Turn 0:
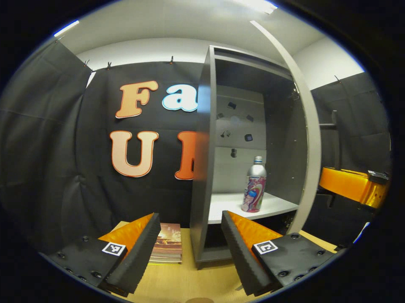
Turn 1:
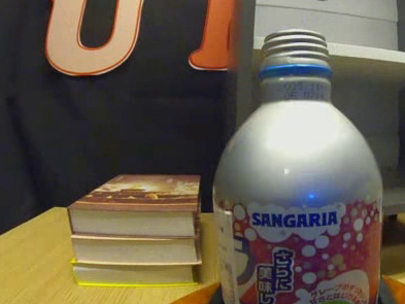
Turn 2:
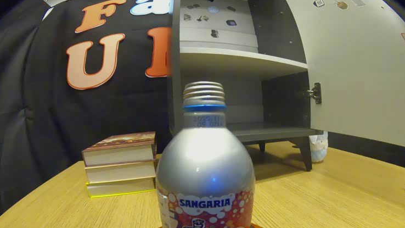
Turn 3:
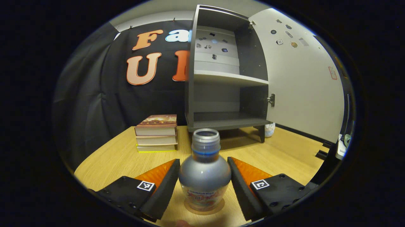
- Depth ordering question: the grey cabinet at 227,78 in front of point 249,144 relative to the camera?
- Yes.
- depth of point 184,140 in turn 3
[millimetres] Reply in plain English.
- Point 184,140 in turn 3 is at a depth of 506 mm.
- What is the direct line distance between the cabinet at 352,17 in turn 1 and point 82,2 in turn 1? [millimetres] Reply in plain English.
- distance from the cabinet at 352,17 in turn 1 to point 82,2 in turn 1 is roughly 693 mm
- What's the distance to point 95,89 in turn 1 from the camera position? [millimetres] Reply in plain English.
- Looking through the camera, point 95,89 in turn 1 is about 795 mm away.
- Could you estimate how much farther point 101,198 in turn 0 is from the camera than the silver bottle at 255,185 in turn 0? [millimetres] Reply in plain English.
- Subtracting the depth of the silver bottle at 255,185 in turn 0 from that of point 101,198 in turn 0 gives 299 mm.
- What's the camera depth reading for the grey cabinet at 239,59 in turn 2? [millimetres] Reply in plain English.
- The z-distance from the camera to the grey cabinet at 239,59 in turn 2 is 385 mm.
